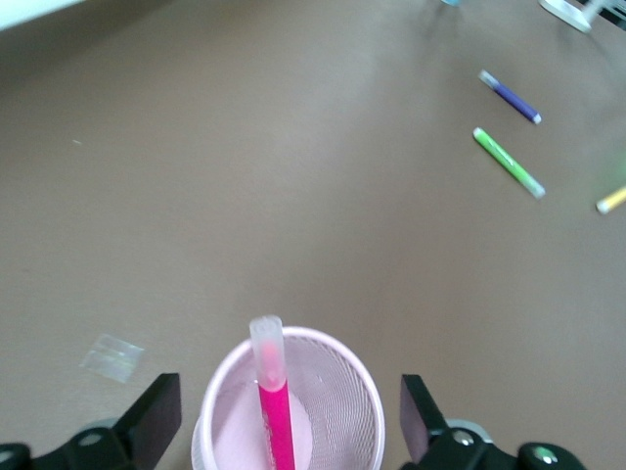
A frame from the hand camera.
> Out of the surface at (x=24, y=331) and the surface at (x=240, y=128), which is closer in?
The surface at (x=24, y=331) is closer.
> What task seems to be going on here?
The robot seems to be putting markers into a mesh cup.
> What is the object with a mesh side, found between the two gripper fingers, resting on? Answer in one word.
Table
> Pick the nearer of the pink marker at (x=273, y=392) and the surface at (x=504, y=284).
The pink marker at (x=273, y=392), by the look of it.
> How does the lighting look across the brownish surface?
Soft, with dull reflections
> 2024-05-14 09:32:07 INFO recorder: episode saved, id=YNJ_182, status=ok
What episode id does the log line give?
YNJ_182
